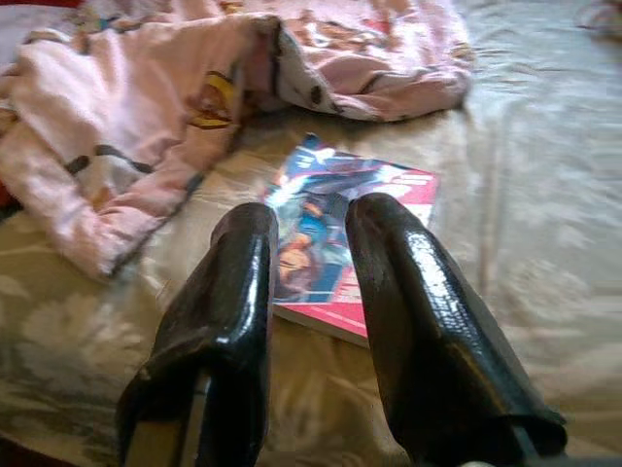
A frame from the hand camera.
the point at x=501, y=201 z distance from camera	384 millimeters
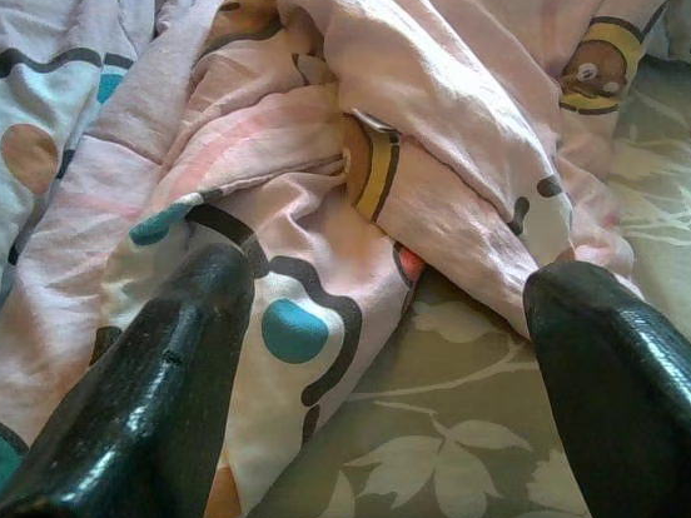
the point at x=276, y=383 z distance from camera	205 millimeters
